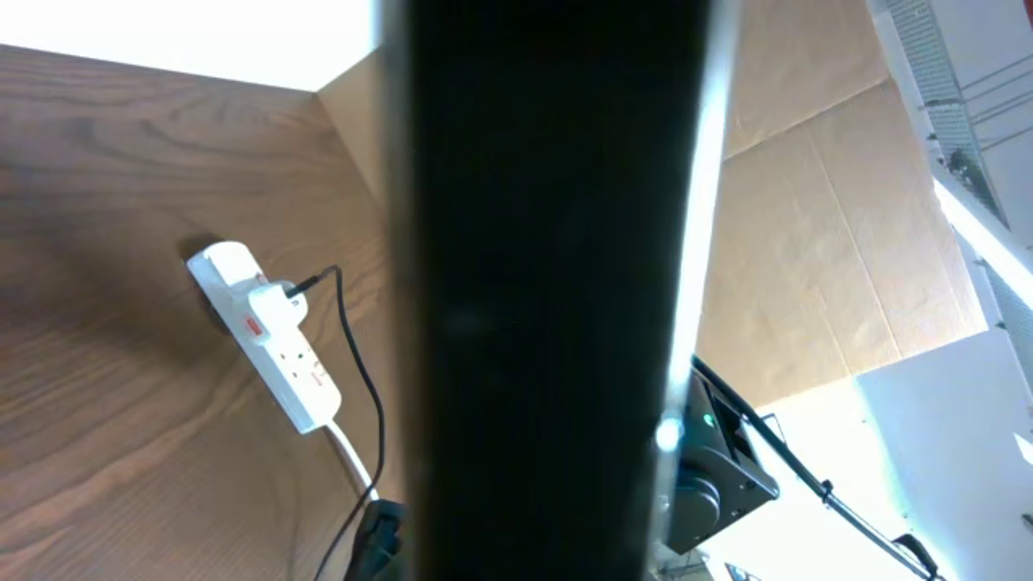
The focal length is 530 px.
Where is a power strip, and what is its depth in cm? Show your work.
Pixel: (263, 315)
Endpoints: (218, 243), (335, 413)
Span in the image = √((335 − 218)² + (413 − 243)²) = 206 px
True span ≈ 20.5 cm
Distance from the camera = focal length × true span ÷ span in the image = 530 × 20.5 ÷ 206 = 52.7 cm
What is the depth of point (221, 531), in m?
0.412
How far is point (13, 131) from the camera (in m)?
0.399
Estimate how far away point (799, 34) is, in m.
0.704
